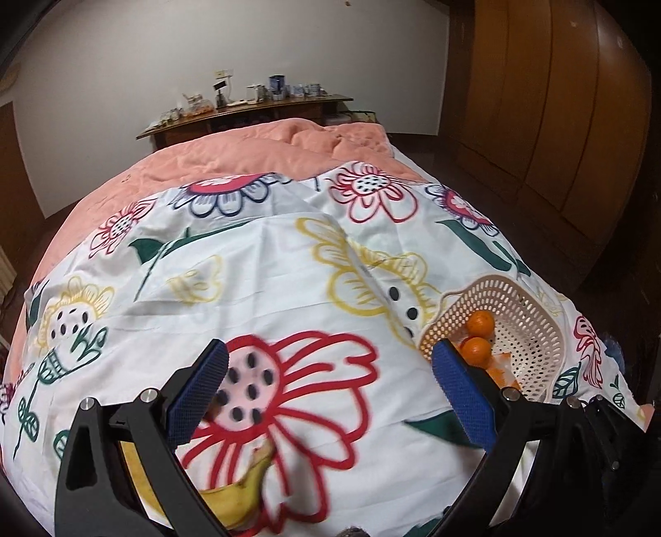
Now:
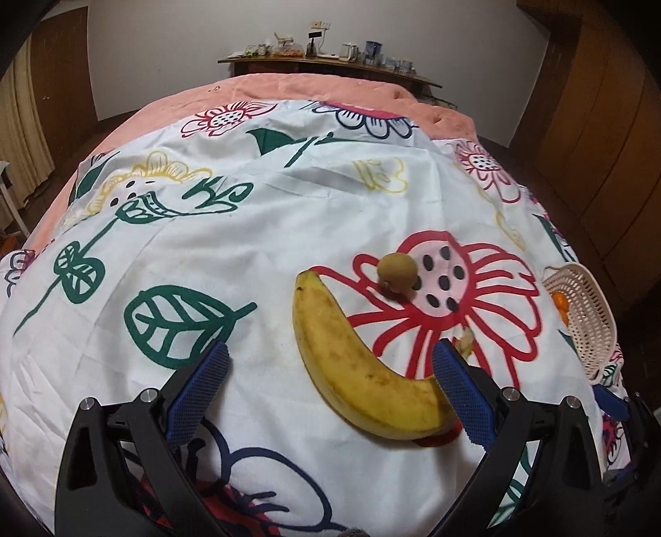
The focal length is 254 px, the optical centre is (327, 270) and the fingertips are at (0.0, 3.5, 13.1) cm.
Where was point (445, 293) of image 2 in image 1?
[251, 404]
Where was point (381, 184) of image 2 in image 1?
[199, 295]
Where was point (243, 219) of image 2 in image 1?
[99, 369]
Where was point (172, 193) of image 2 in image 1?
[65, 347]
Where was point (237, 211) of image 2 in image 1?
[98, 359]
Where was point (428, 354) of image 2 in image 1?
[230, 467]
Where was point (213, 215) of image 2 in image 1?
[83, 368]
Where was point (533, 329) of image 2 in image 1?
[353, 430]
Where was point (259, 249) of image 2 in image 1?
[108, 393]
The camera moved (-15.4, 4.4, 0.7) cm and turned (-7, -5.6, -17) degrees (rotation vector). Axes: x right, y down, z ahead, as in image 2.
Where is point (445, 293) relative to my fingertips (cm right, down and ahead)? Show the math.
Match in image 1: (251, 404)
Lens distortion: too large to triangulate
Depth ≈ 17.4 cm
Right of the camera ≈ 8.8 cm
Down from the camera ≈ 1.7 cm
From the fingertips = (right, down, depth) - fingertips = (8.8, 1.7, 17.4) - (0.0, 3.5, 13.1) = (8.8, -1.8, 4.3) cm
Between the fingers? no
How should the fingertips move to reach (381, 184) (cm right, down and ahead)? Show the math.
Match in image 1: (199, 295)
Lens distortion: too large to triangulate
Depth ≈ 23.0 cm
Right of the camera ≈ 5.1 cm
Down from the camera ≈ -8.2 cm
From the fingertips = (right, down, depth) - fingertips = (5.1, -8.2, 23.0) - (0.0, 3.5, 13.1) = (5.1, -11.7, 9.9) cm
Between the fingers? no
